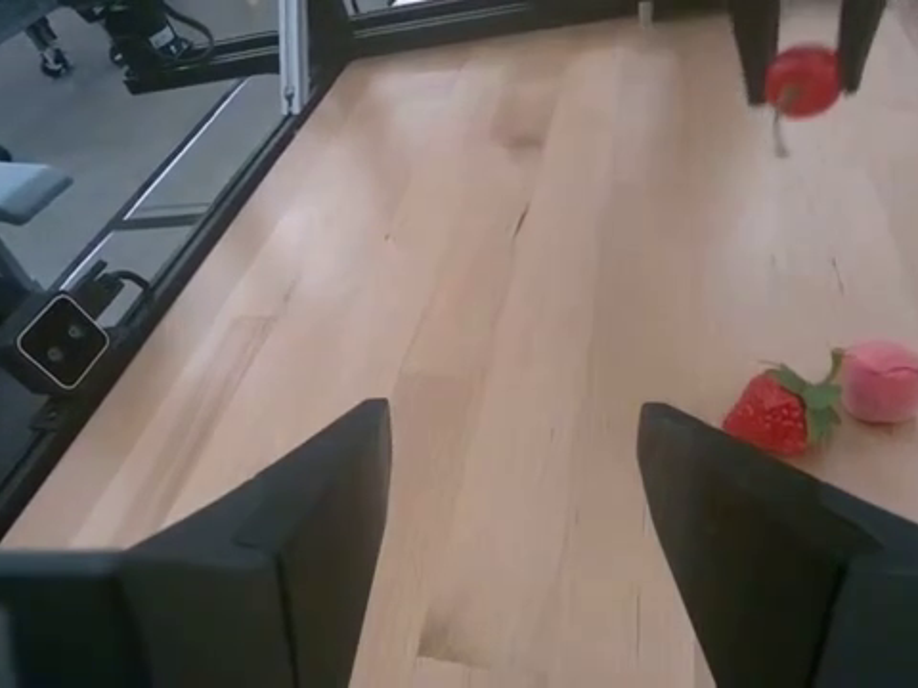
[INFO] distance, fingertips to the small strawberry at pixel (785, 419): 166 mm
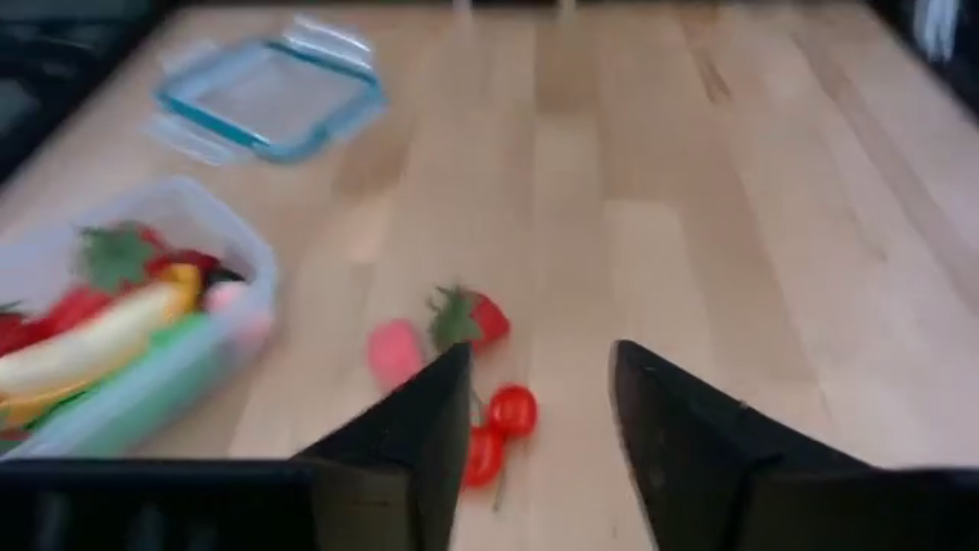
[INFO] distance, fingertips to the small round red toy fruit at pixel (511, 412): 115 mm
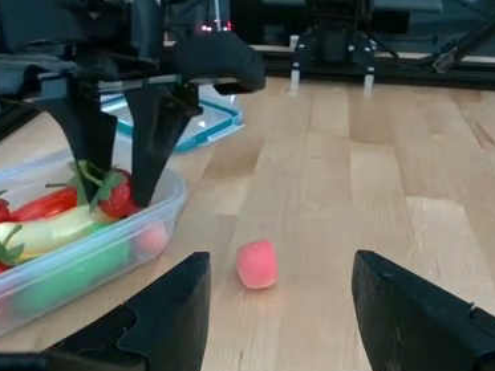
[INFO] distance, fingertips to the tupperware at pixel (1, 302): 191 mm
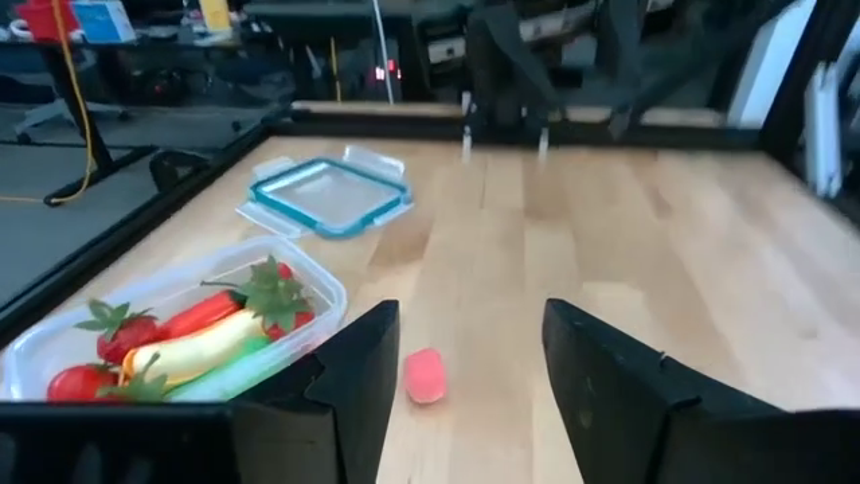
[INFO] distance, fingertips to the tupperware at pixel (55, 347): 282 mm
